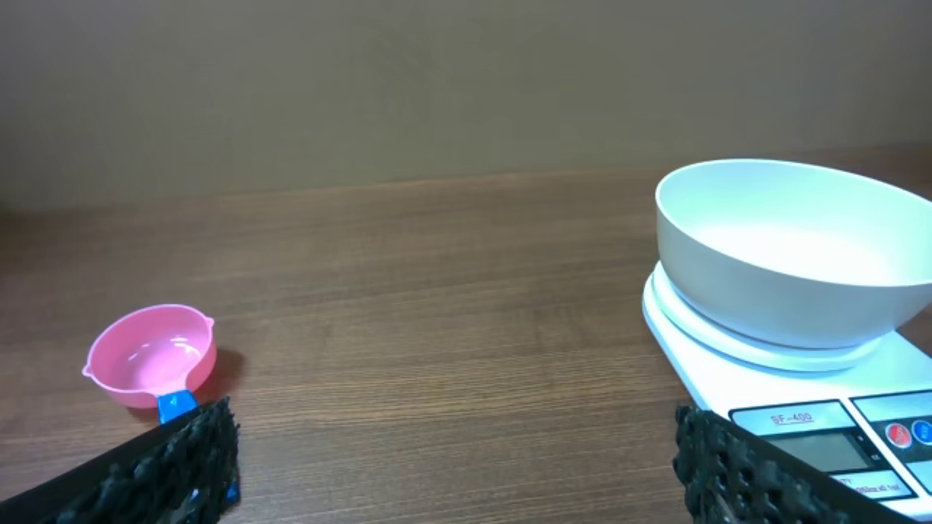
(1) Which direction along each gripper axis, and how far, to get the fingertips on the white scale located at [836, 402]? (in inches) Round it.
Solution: Right by 8 in, down by 5 in and forward by 5 in
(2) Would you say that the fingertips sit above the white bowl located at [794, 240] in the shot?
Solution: No
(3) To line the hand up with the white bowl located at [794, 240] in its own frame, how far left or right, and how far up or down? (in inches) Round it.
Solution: Right by 10 in and down by 3 in
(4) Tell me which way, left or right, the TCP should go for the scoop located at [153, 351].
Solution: Left
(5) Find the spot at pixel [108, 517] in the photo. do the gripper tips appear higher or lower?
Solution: Higher
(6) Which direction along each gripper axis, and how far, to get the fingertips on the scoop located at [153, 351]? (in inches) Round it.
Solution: Left by 9 in, down by 5 in and forward by 8 in
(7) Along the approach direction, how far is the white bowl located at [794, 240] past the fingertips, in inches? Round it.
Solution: 10 in
